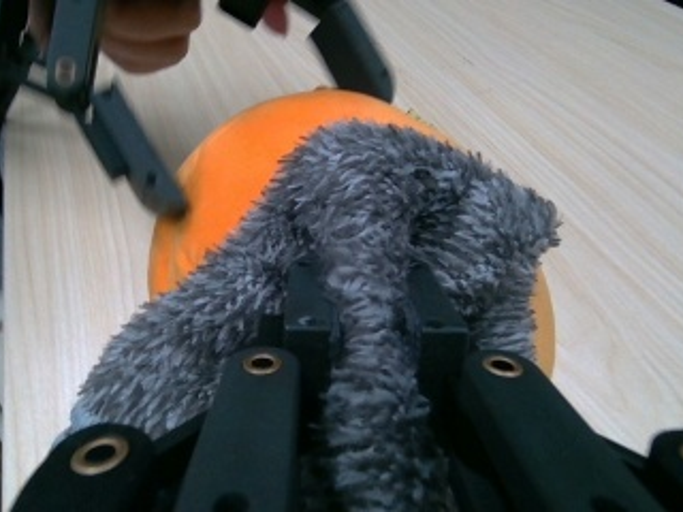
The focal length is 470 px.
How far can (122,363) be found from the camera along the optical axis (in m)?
0.085

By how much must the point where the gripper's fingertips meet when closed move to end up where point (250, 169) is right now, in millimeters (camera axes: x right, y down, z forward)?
(-28, -32, 23)

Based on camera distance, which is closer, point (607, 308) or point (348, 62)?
point (348, 62)

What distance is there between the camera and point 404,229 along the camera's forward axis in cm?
9.1

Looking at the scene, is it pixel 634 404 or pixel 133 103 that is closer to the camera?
pixel 634 404

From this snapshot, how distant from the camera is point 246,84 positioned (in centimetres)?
33.6

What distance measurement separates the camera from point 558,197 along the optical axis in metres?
0.278

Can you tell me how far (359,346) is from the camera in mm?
77

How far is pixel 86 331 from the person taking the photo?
7.78 inches

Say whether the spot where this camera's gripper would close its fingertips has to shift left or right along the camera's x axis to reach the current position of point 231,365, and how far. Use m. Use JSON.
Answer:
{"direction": "left", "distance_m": 0.017}

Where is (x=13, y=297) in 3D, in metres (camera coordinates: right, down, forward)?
(-0.153, 0.019, 0.205)

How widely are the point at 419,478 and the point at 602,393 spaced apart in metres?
0.161

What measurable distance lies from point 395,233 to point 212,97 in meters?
0.277

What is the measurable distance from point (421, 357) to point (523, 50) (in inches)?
15.65

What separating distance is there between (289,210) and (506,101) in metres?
0.297

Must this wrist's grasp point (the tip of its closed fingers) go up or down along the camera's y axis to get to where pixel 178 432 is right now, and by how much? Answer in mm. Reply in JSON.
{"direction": "down", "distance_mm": 19}

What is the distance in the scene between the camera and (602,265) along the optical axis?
245 mm

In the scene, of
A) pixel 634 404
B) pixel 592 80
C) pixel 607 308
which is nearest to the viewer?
pixel 634 404

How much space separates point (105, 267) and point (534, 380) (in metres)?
0.209

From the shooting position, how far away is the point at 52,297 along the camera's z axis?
207mm

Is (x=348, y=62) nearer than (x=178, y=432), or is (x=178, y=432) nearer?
(x=178, y=432)

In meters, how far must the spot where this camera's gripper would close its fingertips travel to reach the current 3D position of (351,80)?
0.094

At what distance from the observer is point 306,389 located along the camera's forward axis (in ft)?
0.247

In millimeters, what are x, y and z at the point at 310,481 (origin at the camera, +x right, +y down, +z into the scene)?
(-5, 35, 71)

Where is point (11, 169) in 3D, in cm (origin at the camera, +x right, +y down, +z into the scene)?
(-19.6, -5.1, 26.1)

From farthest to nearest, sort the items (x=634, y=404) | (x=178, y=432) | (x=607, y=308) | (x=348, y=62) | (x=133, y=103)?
(x=133, y=103) → (x=607, y=308) → (x=634, y=404) → (x=348, y=62) → (x=178, y=432)
